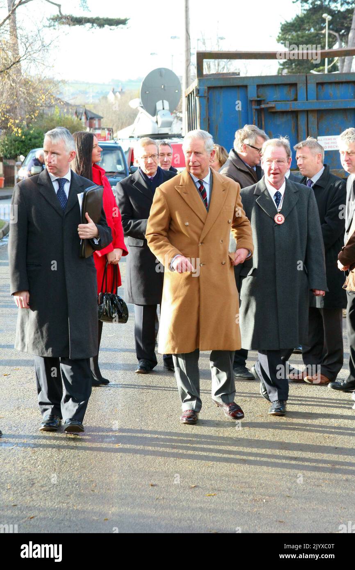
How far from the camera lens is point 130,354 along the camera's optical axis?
25.3ft

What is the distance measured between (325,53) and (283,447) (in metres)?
6.91

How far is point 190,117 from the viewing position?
11414 mm

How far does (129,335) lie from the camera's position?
8.71 meters

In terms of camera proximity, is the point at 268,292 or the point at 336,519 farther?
the point at 268,292

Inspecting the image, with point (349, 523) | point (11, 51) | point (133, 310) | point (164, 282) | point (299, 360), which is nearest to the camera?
point (349, 523)

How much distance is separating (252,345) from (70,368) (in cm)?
148

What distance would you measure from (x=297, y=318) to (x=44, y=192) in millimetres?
2200

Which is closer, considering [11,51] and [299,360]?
[299,360]

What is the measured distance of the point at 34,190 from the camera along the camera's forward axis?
5172 millimetres

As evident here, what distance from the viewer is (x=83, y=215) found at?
5223 millimetres

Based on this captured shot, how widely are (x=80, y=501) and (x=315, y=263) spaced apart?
280 centimetres

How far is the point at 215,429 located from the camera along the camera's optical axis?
5422 mm

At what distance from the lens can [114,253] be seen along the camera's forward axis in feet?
20.9

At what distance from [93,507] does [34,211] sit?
2.12 m

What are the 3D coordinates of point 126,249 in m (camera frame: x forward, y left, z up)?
(6.73, 0.46, 0.33)

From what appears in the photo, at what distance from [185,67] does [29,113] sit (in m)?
11.0

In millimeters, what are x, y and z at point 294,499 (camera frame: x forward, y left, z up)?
(4164, -657, -1209)

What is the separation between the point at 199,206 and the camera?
5418 mm

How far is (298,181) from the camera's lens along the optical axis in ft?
23.7

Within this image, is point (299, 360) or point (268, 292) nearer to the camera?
point (268, 292)

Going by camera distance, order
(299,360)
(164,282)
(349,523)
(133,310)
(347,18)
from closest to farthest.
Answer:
(349,523) < (164,282) < (299,360) < (133,310) < (347,18)

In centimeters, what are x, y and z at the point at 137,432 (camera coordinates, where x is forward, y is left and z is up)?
(534, 29, -106)
